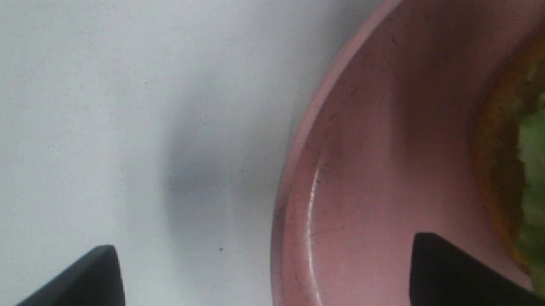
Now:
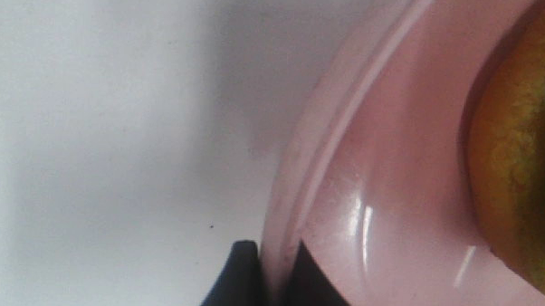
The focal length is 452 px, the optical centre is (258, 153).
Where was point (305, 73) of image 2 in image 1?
[269, 92]
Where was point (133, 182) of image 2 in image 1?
[124, 219]
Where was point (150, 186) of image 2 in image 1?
[140, 221]
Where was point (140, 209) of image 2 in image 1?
[135, 243]
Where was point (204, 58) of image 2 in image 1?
[164, 97]
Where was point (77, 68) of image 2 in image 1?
[55, 127]
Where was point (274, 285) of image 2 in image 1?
on the gripper
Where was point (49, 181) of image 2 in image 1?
[52, 226]
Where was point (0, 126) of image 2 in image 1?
[5, 185]
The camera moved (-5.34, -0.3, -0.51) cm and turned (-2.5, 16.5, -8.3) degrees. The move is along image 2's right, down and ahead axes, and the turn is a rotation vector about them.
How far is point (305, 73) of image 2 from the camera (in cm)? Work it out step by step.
In image 1: (269, 92)
Lens distortion: small
Corrected for the turn = (269, 92) rotated by (2.5, -16.5, 8.3) degrees = (147, 62)
Disparity in x = 147 - 305 = -158 px
Pixels from centre = 147 - 258 = -111 px
Depth = (focal length * move right - pixels from centre * move ahead) / disparity = (452 * (-5.34) - (-111) * (-0.51)) / (-158) = (-2413.68 - 56.61) / (-158) = -2470.29 / (-158) = 15.6 cm
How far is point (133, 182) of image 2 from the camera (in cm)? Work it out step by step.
In image 1: (124, 219)
Lens distortion: small
Corrected for the turn = (124, 219) rotated by (2.5, -16.5, 8.3) degrees = (-43, 174)
Disparity in x = -43 - 133 = -176 px
Pixels from centre = -43 - 258 = -301 px
Depth = (focal length * move right - pixels from centre * move ahead) / disparity = (452 * (-5.34) - (-301) * (-0.51)) / (-176) = (-2413.68 - 153.51) / (-176) = -2567.19 / (-176) = 14.6 cm
